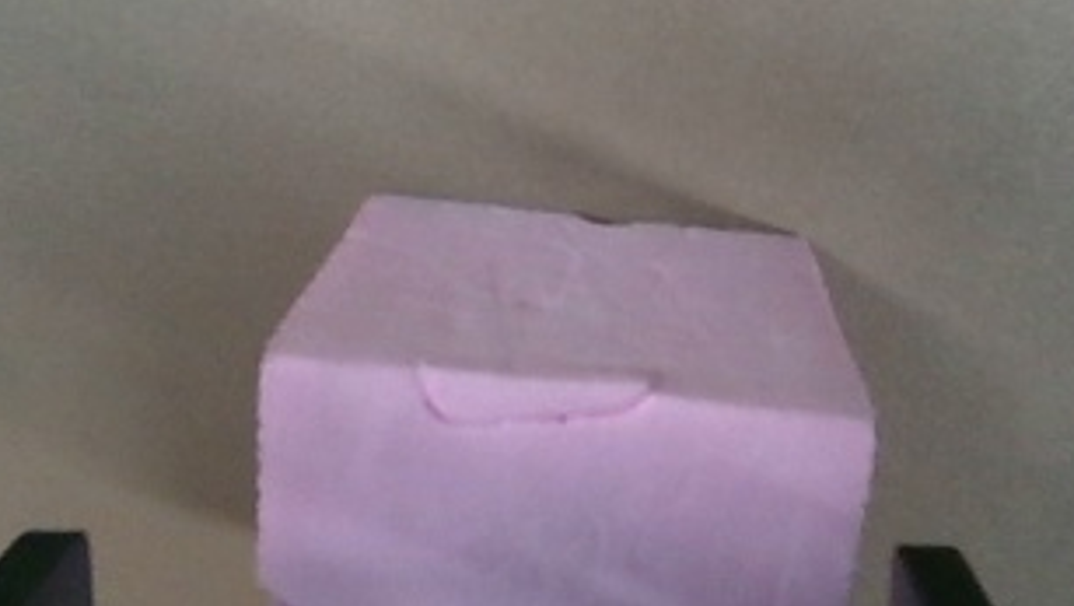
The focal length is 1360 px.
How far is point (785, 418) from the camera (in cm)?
13.4
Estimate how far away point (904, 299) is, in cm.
19.2
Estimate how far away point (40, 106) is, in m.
0.195
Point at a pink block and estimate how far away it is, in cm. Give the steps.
Position in the image: (561, 453)
Opposite edges: (260, 519), (848, 585)
Apparent size = √((848 - 260)² + (585 - 519)²) = 592 px
Real size ≈ 6.1 cm
Distance from the camera = focal length · real size / apparent size = 1360 · 6.1 / 592 = 14.0 cm
